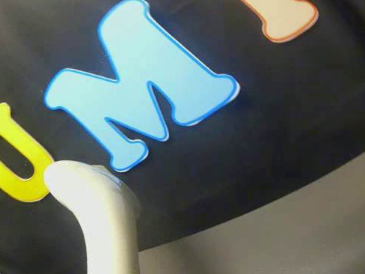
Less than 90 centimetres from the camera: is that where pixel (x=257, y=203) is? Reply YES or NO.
YES.
